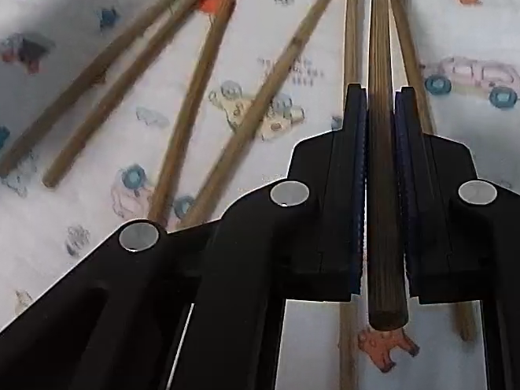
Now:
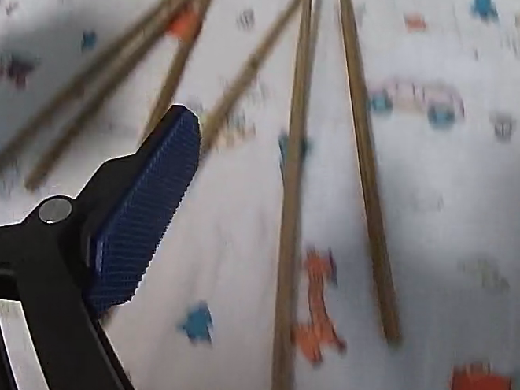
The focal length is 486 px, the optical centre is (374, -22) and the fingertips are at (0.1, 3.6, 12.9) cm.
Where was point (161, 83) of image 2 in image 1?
[194, 65]
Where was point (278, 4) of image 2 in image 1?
out of view
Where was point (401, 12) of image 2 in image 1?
out of view
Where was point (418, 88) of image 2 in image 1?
[475, 67]
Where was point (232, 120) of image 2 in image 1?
[277, 104]
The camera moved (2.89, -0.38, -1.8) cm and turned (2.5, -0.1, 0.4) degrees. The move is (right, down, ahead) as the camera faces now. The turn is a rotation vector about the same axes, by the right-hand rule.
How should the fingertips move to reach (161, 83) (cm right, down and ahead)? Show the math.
In image 1: (194, 65)
Lens distortion: too large to triangulate
Depth by eye ≈ 26.3 cm
Right of the camera ≈ -12.6 cm
Down from the camera ≈ 6.2 cm
Offset = (right, down, depth) − fingertips = (-12.6, 6.2, 26.3) − (0.1, 3.6, 12.9) = (-12.7, 2.6, 13.4) cm
If I closed now, would that point be between the fingertips? no
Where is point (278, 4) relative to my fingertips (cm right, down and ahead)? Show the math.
In image 1: out of view, so can't triangulate
Depth by eye ≈ 31.1 cm
Right of the camera = (x − centre x) × depth ÷ focal length = (278 − 374) × 31.1 ÷ 486 = -6.1 cm
Down from the camera = (y − centre y) × depth ÷ focal length = (4 − (-22)) × 31.1 ÷ 486 = 1.7 cm
Offset = (right, down, depth) − fingertips = (-6.1, 1.7, 31.1) − (0.1, 3.6, 12.9) = (-6.2, -1.9, 18.2) cm
If I closed now, would that point be between the fingertips? no
